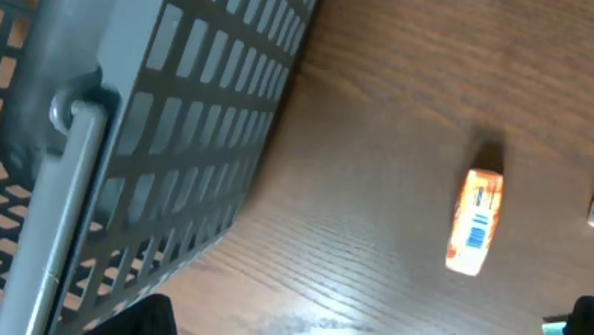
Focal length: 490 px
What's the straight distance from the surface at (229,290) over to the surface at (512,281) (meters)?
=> About 0.244 m
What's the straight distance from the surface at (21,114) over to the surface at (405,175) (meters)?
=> About 0.348 m
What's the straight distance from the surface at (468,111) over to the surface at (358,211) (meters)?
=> About 0.124 m
